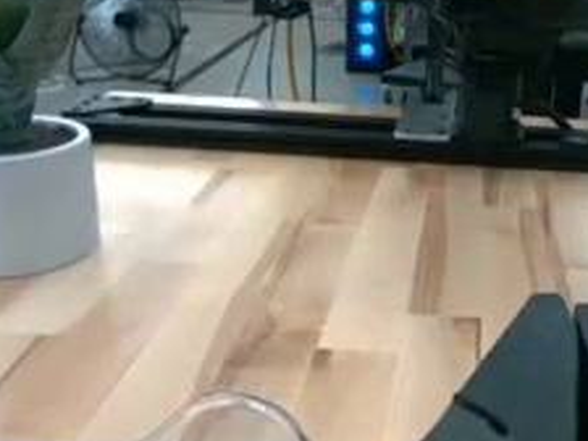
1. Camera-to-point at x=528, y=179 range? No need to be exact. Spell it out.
Sixty-nine centimetres
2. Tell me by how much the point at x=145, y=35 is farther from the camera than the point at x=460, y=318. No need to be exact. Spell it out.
Three hundred thirty centimetres
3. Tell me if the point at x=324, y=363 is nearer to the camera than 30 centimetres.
No
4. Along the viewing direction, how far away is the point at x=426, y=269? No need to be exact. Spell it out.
Fifty-five centimetres
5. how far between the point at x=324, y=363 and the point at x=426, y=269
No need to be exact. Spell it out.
Twelve centimetres
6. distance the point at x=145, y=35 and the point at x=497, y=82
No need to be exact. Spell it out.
Three hundred twenty-three centimetres
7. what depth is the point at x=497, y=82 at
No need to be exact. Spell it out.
Seventy-two centimetres
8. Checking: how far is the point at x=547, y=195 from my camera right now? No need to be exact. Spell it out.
Sixty-six centimetres
